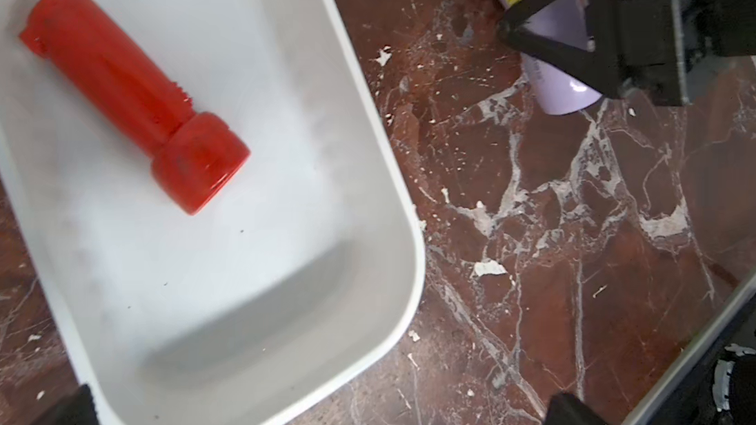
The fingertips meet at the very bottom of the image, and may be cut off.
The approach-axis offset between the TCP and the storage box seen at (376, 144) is 156 millimetres.
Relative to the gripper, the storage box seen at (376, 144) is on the right.
